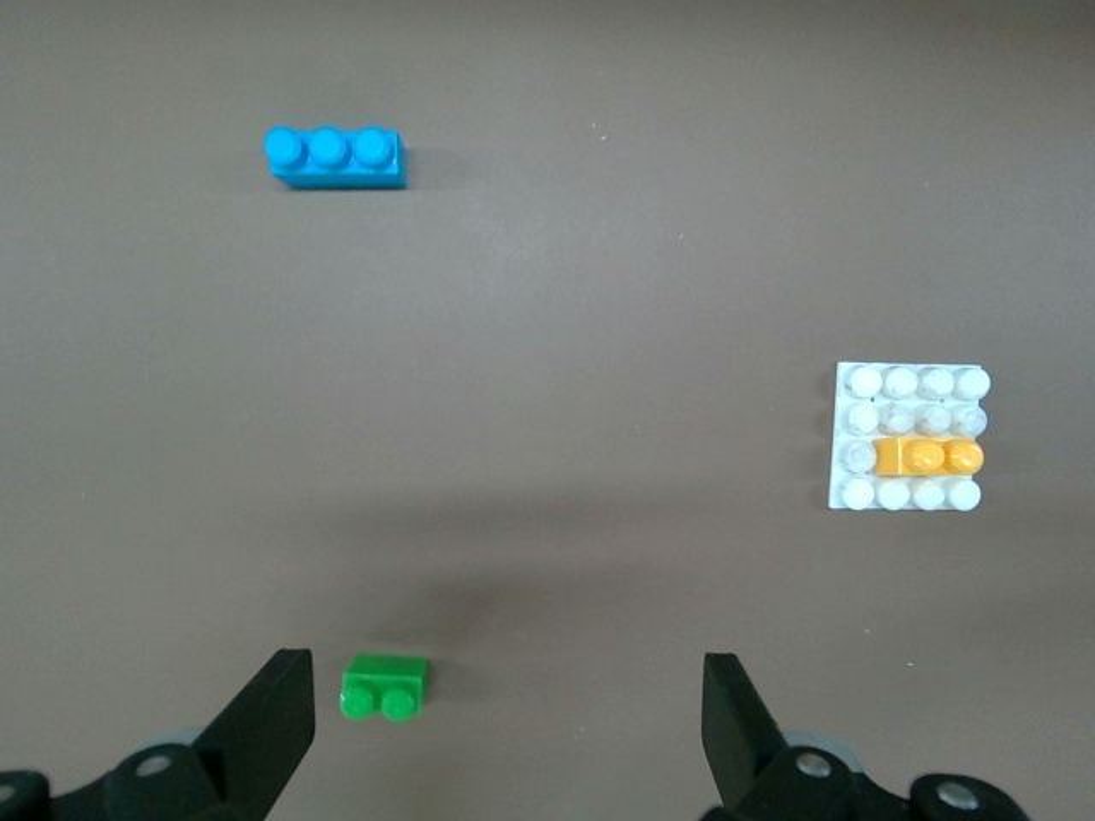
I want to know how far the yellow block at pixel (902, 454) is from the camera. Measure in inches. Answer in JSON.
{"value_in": 21.7}
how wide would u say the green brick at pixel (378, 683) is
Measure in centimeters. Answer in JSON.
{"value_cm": 6.5}
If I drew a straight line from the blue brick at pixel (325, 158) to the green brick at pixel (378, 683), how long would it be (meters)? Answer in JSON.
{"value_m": 0.408}
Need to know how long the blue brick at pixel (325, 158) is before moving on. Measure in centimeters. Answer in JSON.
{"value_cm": 9.7}
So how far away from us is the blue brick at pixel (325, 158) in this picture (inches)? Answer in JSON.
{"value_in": 18.7}
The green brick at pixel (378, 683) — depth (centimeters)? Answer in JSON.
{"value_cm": 53.5}
